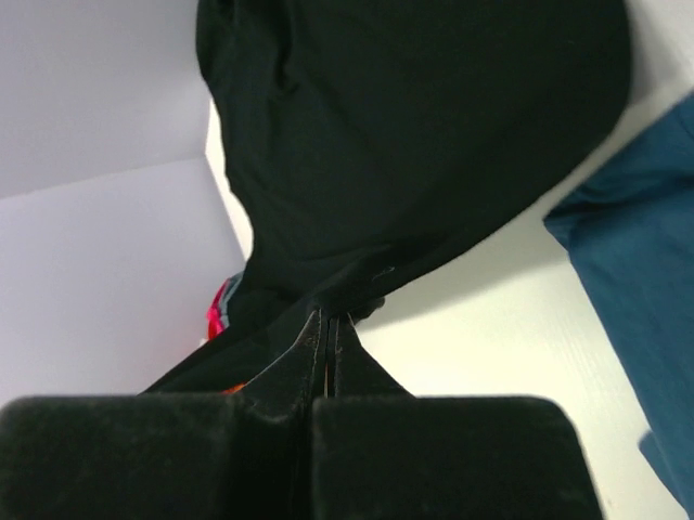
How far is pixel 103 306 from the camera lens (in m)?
0.87

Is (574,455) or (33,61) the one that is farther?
(33,61)

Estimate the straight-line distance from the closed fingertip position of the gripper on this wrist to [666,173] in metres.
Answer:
0.15

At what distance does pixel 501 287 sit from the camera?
0.963 feet

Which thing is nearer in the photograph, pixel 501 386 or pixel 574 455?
pixel 574 455

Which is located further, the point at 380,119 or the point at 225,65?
the point at 225,65

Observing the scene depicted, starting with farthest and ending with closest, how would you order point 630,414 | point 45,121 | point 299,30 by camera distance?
point 45,121 → point 299,30 → point 630,414

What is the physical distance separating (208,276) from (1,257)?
1.272 ft

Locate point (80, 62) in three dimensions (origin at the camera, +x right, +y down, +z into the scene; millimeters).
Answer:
(-381, -283, 595)

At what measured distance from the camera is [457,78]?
26.5 cm

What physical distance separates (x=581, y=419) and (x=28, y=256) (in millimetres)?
974

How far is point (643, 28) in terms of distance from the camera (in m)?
0.18

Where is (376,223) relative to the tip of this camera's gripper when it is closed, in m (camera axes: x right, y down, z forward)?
(0.031, -0.055, 0.243)

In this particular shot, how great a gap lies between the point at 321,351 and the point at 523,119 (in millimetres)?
194

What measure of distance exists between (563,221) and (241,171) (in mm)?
583

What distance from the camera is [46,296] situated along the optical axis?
32.67 inches

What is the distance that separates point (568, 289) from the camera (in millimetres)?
247

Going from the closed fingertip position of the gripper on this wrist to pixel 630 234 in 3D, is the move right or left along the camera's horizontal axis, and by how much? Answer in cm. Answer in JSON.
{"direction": "right", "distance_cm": 13.0}

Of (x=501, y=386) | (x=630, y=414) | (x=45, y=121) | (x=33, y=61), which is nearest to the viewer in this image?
(x=630, y=414)

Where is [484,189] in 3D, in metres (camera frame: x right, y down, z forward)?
(0.084, -0.046, 0.267)

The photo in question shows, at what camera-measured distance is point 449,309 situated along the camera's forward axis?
0.35 meters

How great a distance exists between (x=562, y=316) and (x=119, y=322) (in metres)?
0.86

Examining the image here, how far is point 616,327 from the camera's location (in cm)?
20.5

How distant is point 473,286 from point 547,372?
3.03 inches

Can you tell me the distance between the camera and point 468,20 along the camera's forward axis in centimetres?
24.5

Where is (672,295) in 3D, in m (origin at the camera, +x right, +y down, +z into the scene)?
(0.138, 0.014, 0.180)

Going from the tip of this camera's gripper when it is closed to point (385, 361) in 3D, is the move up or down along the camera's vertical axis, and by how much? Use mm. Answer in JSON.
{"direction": "down", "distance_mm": 93}
